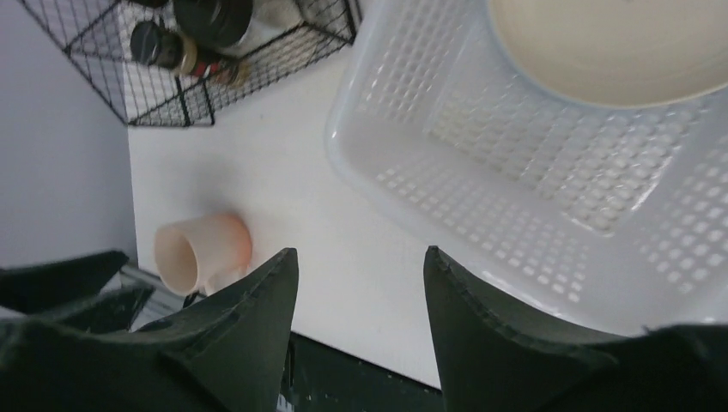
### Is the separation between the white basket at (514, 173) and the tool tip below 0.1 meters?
No

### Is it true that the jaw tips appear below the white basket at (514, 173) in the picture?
Yes

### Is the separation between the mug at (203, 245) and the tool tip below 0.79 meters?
Yes

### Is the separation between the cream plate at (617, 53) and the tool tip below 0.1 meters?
No

